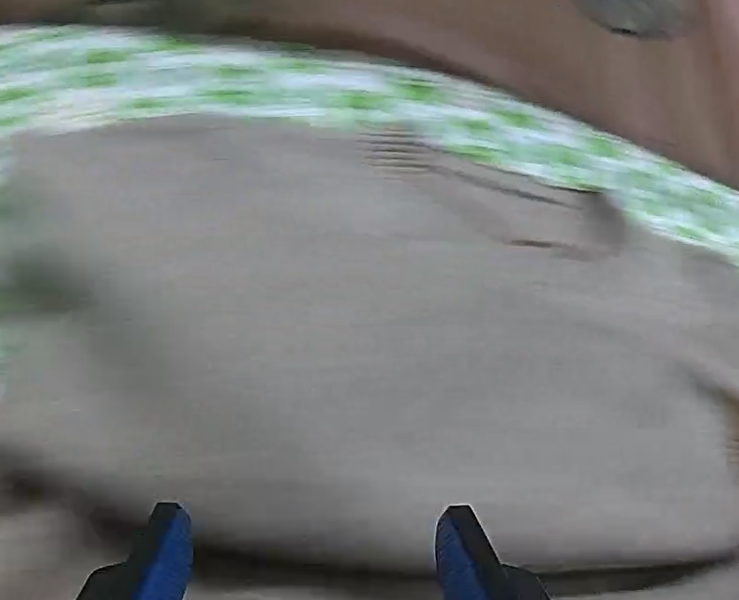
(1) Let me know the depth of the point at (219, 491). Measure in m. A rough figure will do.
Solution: Depth: 0.14 m.
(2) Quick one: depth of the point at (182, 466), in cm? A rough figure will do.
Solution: 14 cm or so.
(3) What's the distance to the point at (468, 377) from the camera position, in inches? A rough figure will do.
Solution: 8 in, roughly.
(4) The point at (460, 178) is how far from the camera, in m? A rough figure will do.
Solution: Looks like 0.33 m.
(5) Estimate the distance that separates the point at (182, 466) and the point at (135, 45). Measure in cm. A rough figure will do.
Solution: Around 30 cm.
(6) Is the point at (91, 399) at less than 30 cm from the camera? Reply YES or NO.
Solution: YES
